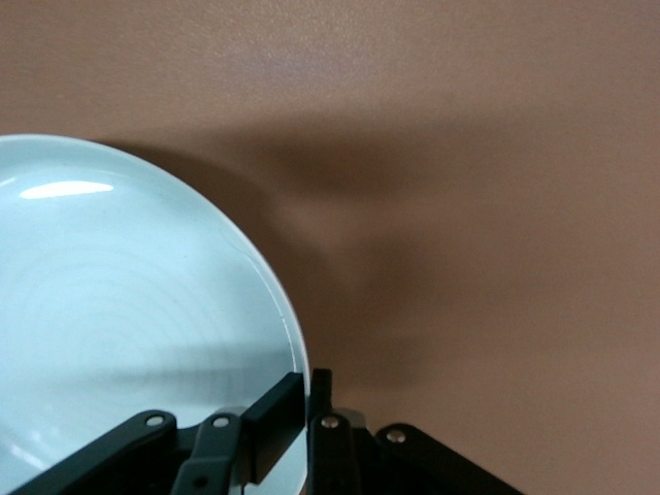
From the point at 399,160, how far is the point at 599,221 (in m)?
0.089

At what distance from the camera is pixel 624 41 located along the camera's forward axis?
142mm

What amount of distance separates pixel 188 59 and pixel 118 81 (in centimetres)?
2.7

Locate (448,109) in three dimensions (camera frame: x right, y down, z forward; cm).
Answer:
(4.3, -5.2, 14.8)

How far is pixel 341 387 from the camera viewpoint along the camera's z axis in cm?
18.9

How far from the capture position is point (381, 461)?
0.350 ft

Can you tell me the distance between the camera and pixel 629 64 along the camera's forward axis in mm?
145

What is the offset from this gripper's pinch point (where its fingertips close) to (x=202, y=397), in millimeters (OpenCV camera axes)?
(-44, 3, 3)

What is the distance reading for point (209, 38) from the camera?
137 mm

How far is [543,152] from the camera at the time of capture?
15.5cm

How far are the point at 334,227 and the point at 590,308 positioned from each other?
0.402 ft

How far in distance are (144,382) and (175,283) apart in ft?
0.152

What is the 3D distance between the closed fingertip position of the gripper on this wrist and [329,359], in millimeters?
23

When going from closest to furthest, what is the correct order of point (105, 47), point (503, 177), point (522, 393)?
point (105, 47)
point (503, 177)
point (522, 393)

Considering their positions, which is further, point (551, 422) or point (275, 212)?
point (551, 422)

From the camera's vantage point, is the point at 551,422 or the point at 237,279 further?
the point at 551,422

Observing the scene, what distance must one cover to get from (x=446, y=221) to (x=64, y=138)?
0.139 m

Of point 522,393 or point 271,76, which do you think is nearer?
point 271,76

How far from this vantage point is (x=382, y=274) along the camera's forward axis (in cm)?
17.0

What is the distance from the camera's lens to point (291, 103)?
146mm

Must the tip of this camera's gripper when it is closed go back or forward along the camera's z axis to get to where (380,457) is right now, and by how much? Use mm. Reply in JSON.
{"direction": "back", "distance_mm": 57}

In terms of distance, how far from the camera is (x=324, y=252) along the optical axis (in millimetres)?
166

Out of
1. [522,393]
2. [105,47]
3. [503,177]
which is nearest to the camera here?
[105,47]

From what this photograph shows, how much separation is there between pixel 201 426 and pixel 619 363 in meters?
0.192

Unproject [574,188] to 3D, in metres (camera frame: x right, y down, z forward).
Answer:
(0.098, -0.025, 0.160)

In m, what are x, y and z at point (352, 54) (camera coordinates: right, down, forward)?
(0.007, -0.069, 0.141)

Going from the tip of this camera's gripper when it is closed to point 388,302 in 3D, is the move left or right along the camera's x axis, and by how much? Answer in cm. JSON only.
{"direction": "right", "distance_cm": 3.5}
